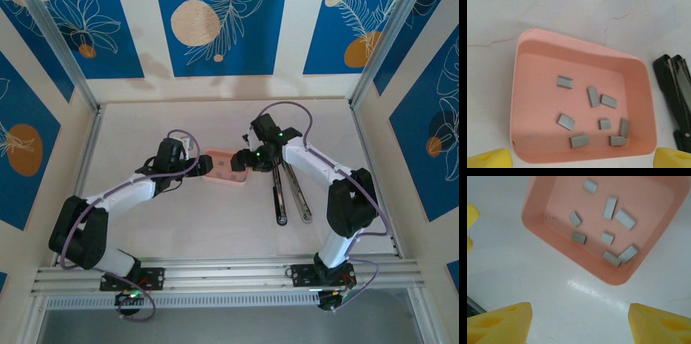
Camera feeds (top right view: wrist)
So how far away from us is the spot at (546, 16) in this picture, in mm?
251 millimetres

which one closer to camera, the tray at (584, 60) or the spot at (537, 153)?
the spot at (537, 153)

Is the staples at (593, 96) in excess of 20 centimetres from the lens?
yes

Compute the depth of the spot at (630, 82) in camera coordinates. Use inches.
11.3 inches

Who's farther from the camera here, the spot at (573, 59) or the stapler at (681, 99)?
the stapler at (681, 99)

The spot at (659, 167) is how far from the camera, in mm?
86 millimetres

